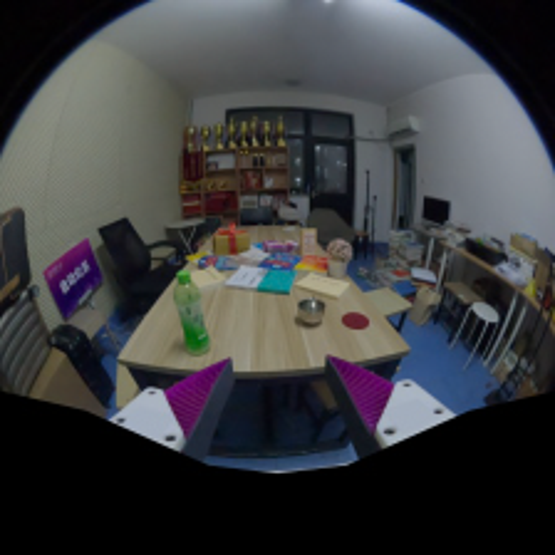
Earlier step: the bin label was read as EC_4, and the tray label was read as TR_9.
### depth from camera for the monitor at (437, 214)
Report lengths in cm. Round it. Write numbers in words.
Two hundred twenty centimetres

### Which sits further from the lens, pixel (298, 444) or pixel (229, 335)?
Pixel (298, 444)

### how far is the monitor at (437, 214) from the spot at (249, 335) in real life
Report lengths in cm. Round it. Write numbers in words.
Two hundred ninety centimetres

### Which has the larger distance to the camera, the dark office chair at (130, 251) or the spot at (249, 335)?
The dark office chair

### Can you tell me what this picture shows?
A cluttered room with a wooden table holding a bottle, papers and a metal bowl, shelves of trophies at the back, and two gripper fingers in front.

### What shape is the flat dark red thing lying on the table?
Round, like a disc.

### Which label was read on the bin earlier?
EC_4

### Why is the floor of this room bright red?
It isn't red; the floor is blue.

